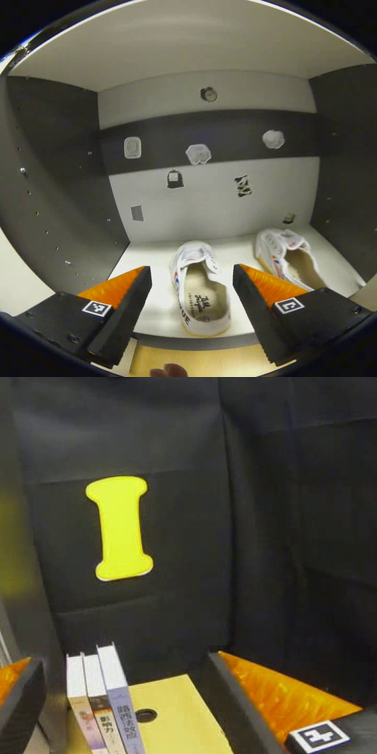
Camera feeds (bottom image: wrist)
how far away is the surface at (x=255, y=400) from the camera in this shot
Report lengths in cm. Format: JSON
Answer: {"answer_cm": 85.1}
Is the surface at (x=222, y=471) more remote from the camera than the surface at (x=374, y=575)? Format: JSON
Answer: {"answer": true}
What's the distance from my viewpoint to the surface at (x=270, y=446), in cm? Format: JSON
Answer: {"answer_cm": 86.0}
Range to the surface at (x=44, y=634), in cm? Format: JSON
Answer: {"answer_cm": 54.6}
